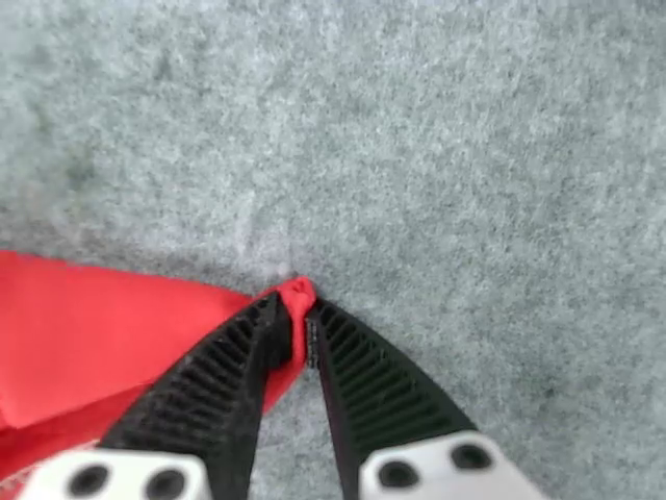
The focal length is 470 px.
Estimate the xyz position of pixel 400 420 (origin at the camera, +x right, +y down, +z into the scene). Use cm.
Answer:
(1.3, 3.2, 8.5)

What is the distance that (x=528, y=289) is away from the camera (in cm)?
13.0

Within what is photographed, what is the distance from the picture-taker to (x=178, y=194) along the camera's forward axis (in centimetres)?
11.8

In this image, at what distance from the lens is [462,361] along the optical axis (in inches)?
5.20

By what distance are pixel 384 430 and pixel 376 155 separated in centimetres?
6.7

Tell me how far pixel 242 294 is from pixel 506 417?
0.08 meters

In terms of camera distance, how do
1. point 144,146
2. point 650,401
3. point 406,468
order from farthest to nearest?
point 650,401, point 144,146, point 406,468

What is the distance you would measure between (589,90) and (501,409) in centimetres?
9.0

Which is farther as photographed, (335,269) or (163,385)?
(335,269)

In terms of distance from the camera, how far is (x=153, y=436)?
0.08 meters

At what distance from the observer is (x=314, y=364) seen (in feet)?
0.39

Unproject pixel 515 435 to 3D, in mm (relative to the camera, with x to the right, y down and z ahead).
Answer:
(54, 56, 137)

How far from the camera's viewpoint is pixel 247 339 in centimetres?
10.5

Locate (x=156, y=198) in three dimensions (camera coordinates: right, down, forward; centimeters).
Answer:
(-4.2, -1.1, 11.8)

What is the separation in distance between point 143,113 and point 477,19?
0.277ft

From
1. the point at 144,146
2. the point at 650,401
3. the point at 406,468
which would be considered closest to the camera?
the point at 406,468

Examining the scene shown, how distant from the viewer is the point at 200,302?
11.7 centimetres

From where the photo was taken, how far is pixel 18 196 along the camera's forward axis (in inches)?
4.49

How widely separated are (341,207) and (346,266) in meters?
0.02

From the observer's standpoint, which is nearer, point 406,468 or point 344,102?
point 406,468

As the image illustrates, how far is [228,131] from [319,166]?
0.02 meters

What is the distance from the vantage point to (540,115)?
0.401 feet

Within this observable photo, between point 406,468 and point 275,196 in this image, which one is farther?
point 275,196
